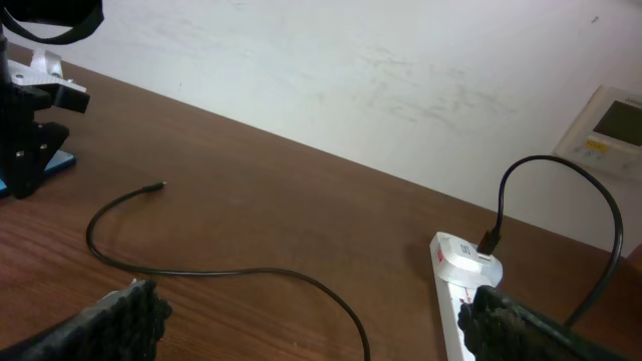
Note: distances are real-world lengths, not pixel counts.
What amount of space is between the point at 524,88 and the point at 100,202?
62.5 cm

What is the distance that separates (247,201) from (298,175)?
12.0 cm

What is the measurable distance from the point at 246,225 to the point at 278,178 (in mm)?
129

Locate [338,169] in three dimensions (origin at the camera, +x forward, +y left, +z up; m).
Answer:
(0.586, -0.037, 0.017)

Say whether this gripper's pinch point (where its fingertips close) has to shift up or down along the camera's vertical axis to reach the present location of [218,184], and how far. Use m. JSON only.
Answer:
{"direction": "up", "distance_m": 0.028}

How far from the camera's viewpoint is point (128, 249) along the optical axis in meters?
0.31

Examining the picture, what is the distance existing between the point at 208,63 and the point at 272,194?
0.32 meters

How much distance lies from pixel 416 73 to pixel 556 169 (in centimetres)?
30.6

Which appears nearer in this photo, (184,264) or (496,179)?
(184,264)

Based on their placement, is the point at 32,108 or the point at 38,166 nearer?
the point at 32,108

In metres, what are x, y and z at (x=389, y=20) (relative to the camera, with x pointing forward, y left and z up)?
(0.524, -0.116, 0.257)

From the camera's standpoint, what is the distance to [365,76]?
1.868 ft

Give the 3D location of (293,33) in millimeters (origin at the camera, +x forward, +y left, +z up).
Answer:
(560, 43, 252)

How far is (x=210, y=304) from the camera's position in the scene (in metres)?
0.28

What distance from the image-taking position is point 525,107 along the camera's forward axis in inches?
21.34

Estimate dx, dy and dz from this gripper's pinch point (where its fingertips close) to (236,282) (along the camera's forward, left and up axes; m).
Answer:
(0.215, 0.078, -0.063)

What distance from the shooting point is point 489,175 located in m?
0.60

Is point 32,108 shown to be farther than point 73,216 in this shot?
No

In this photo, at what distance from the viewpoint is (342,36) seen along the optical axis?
0.55 metres

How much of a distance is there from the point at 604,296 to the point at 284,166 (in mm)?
520

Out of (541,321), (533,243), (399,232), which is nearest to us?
(541,321)

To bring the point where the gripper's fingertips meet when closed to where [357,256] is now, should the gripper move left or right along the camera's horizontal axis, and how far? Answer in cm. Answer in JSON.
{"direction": "right", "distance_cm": 4.8}

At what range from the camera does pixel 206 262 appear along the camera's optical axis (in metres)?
0.32

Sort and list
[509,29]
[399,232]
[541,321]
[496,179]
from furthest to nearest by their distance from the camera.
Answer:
[496,179] → [509,29] → [399,232] → [541,321]

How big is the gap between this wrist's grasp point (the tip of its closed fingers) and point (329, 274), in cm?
26.8

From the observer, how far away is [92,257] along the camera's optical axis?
11.33 inches

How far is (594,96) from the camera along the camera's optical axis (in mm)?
511
